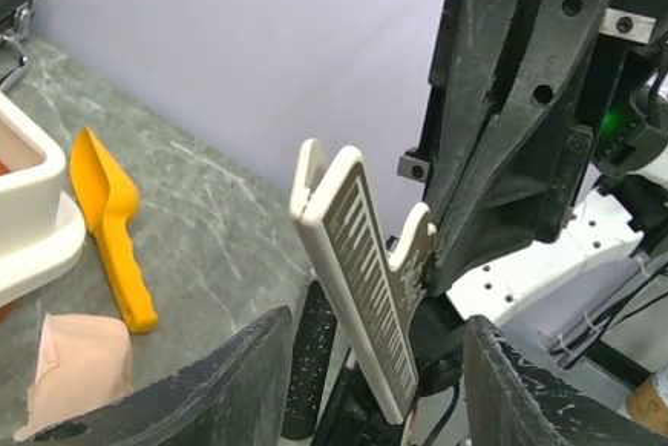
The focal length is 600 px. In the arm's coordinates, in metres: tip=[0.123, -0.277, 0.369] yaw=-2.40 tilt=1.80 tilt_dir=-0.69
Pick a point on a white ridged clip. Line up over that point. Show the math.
White ridged clip: pixel (363, 284)
Spot straight below the gripper: (375, 327)
Error right in the image ~ -0.009 m
Error up in the image ~ 0.000 m
Image right, in the arm's axes = (cos(yaw), sin(yaw)) = (cos(-2.40), sin(-2.40)) = (-0.737, -0.675)
Image up, in the arm's axes = (-sin(yaw), cos(yaw)) = (0.675, -0.737)
Move = error right * image right + error up * image up = -0.009 * (-0.737, -0.675) + 0.000 * (0.675, -0.737) = (0.007, 0.006) m
New position = tip + move = (0.123, -0.277) + (0.007, 0.006) = (0.130, -0.271) m
Length of the move = sqrt(0.007**2 + 0.006**2) = 0.009 m
Lined up already (within 0.02 m)? 0.009 < 0.02, so yes
